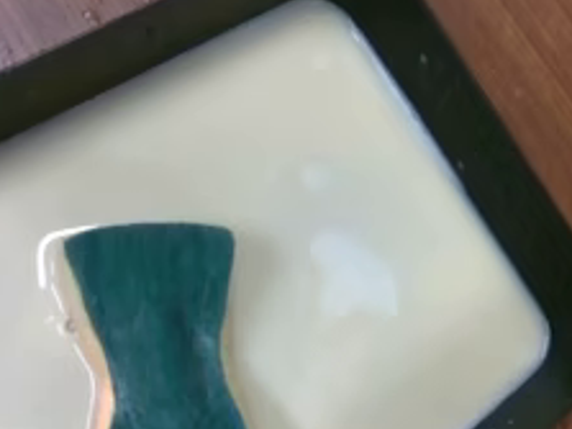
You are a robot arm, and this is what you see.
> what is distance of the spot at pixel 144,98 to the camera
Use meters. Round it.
0.31 m
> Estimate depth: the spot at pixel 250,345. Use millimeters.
294 mm
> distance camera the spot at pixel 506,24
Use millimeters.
362 mm
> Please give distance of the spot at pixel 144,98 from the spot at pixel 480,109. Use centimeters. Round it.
12 cm
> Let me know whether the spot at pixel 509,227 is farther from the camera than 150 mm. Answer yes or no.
Yes
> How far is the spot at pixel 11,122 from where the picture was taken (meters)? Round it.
0.28 m
